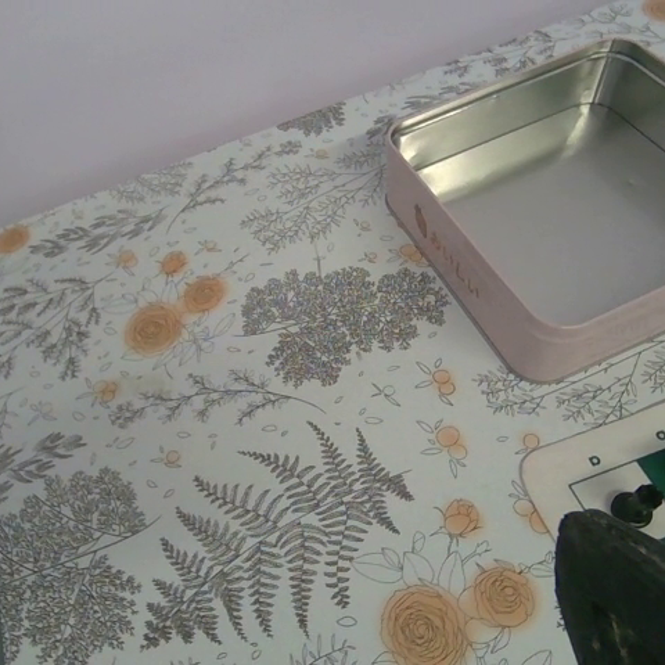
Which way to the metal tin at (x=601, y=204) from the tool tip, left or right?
right
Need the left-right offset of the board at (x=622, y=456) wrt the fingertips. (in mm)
right by 182 millimeters
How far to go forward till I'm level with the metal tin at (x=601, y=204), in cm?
32.3 centimeters
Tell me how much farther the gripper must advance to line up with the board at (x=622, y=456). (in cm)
18.0 centimeters
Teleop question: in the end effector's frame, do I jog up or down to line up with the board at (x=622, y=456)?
down
